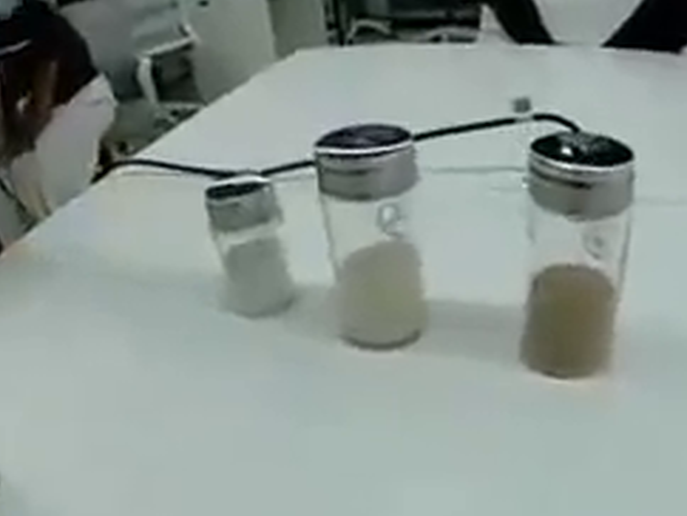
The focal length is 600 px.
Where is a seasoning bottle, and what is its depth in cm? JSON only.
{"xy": [367, 168], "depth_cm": 29.5}
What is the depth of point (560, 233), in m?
0.269
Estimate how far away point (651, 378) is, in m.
0.287
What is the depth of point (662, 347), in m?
0.304
